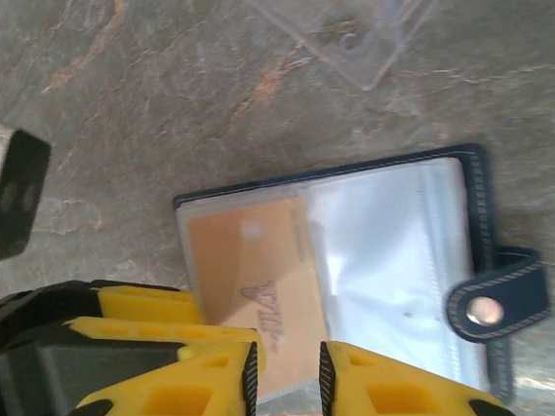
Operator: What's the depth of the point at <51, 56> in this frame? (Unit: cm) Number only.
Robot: 26.3
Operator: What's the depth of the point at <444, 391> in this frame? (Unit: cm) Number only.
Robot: 6.4
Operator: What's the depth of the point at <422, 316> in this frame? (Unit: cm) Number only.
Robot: 15.3
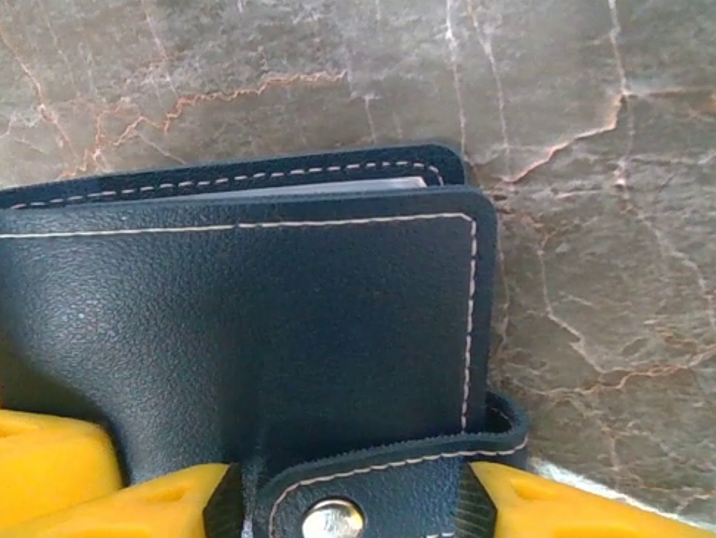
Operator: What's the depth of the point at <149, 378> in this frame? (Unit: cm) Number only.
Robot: 8.5
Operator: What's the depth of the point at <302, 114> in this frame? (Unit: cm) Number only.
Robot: 9.9
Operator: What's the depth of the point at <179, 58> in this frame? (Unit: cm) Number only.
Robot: 10.7
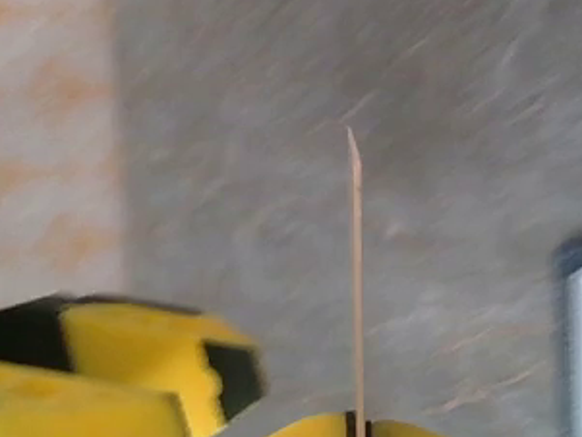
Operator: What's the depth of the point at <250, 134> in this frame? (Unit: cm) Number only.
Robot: 40.6
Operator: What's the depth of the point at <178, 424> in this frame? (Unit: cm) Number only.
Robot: 16.2
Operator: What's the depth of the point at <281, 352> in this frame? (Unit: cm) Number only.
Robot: 40.6
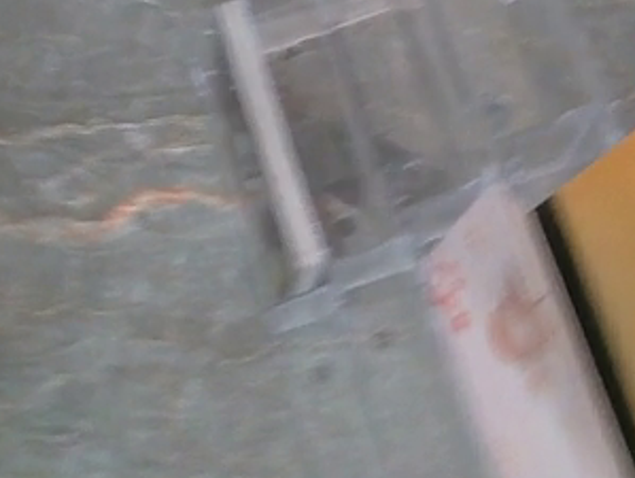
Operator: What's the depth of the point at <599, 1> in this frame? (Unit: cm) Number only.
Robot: 28.1
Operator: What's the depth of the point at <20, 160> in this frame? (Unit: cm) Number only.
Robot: 31.4
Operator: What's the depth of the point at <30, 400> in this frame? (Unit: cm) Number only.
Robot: 28.8
